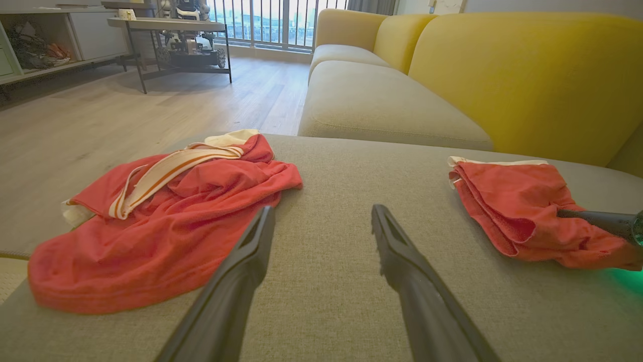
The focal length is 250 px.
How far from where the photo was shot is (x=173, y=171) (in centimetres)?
26.8

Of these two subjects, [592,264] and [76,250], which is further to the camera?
[592,264]

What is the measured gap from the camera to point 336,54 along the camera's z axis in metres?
1.814

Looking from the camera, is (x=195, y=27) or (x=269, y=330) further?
(x=195, y=27)

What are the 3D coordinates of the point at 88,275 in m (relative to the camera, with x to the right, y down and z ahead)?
(-0.183, 0.066, 0.183)

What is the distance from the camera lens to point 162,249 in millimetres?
189

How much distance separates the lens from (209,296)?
0.210 feet

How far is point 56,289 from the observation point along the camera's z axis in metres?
0.176

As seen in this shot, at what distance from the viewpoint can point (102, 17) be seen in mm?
1864

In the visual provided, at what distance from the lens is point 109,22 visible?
157.6 centimetres

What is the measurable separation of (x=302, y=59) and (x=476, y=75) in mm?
3176

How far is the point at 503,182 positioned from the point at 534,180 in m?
0.044

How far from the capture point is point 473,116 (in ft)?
2.824

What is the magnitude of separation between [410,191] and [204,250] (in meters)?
0.257

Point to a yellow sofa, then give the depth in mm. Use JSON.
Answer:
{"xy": [528, 76], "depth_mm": 653}

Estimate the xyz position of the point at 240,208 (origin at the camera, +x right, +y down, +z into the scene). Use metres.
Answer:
(-0.078, 0.016, 0.233)

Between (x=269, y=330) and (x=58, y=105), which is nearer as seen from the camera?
(x=269, y=330)

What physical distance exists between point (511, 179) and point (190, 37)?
3.114 metres
